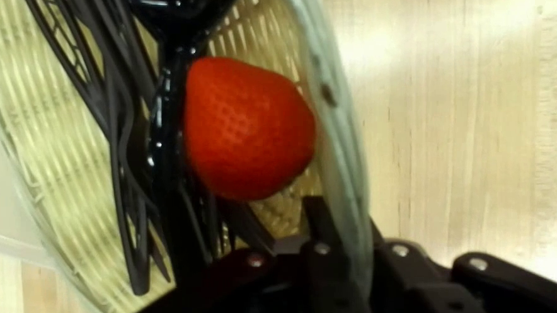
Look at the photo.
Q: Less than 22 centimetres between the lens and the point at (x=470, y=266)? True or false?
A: True
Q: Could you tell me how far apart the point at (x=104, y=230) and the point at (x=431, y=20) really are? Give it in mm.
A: About 225 millimetres
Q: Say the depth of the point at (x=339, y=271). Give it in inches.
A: About 4.5 inches
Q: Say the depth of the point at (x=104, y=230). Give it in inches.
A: About 8.5 inches
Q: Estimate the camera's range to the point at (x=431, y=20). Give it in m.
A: About 0.291 metres
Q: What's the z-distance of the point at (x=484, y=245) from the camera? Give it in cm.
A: About 29.5 centimetres
